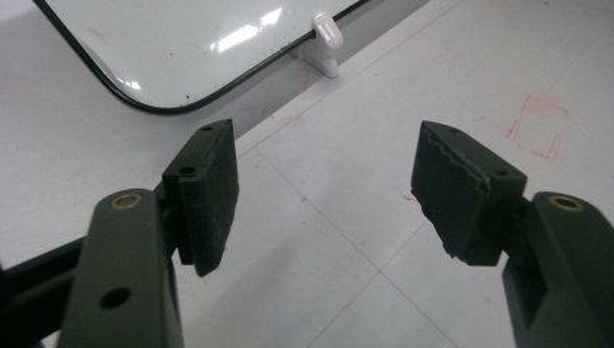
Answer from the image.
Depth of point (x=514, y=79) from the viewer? Somewhere near 20.6 cm.
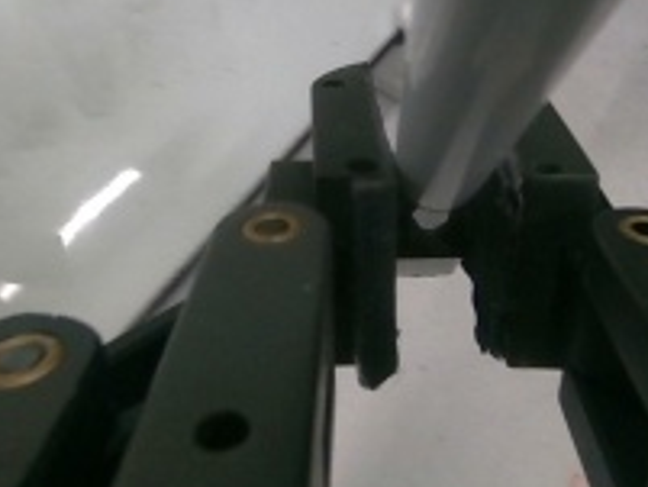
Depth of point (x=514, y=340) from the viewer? Somewhere near 9.0 cm.
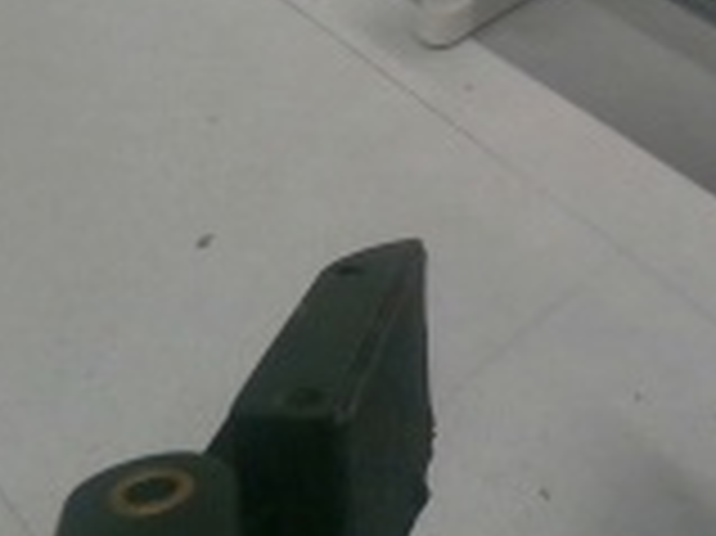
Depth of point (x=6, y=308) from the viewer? Somewhere near 16.9 cm.
